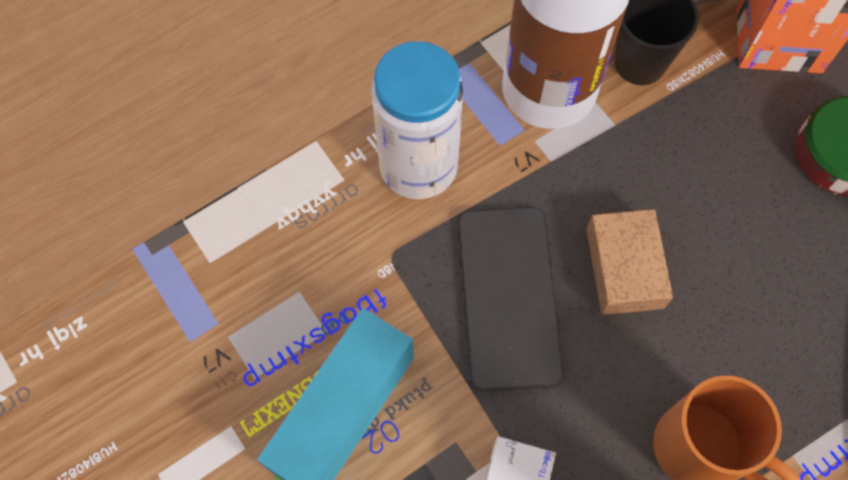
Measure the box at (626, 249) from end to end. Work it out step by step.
Physical size ≈ 8.3 cm
Edge pixels: (620, 212), (637, 310)
Apparent size = sqrt((637 - 620)^2 + (310 - 212)^2) = 99 px
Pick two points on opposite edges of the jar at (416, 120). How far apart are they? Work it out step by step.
Physical size ≈ 6.5 cm
Edge pixels: (375, 120), (460, 120)
Apparent size = 460 - 375 = 85 px
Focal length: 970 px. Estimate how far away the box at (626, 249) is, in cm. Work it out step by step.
Depth = focal length * physical size / apparent size = 970 * 8.3 / 99 = 81.3 cm
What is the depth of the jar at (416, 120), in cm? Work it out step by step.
Depth = focal length * physical size / apparent size = 970 * 6.5 / 85 = 74.2 cm
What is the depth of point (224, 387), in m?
0.791
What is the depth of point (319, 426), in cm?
71.8
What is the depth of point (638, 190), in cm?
85.3
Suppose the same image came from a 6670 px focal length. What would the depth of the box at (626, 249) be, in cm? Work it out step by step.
Depth = focal length * physical size / apparent size = 6670 * 8.3 / 99 = 559.2 cm
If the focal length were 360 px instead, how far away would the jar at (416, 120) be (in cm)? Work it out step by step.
Depth = focal length * physical size / apparent size = 360 * 6.5 / 85 = 27.5 cm
